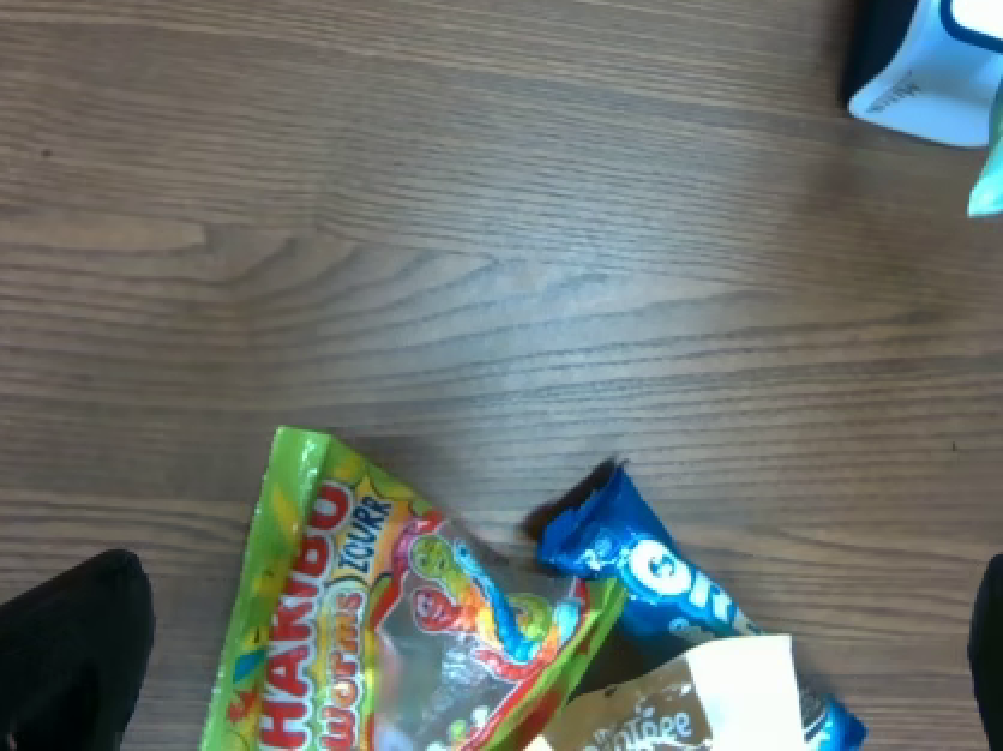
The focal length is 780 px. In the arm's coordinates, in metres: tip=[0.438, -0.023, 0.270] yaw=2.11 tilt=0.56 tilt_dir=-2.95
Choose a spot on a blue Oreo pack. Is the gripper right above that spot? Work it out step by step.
Blue Oreo pack: pixel (608, 538)
Where the gripper would land: (425, 429)
Offset right in the image ~ 0.080 m
Offset up in the image ~ -0.048 m
Image right, in the arm's axes = (cos(yaw), sin(yaw)) = (cos(2.11), sin(2.11)) = (-0.513, 0.858)
Image up, in the arm's axes = (-sin(yaw), cos(yaw)) = (-0.858, -0.513)
Move = offset right * image right + offset up * image up = 0.080 * (-0.513, 0.858) + (-0.048) * (-0.858, -0.513) = (0.000, 0.093) m
New position = tip + move = (0.438, -0.023) + (0.000, 0.093) = (0.438, 0.070) m
Distance to move = sqrt(0.000**2 + 0.093**2) = 0.093 m
Lined up (within 0.02 m)? 0.093 >= 0.02, so no
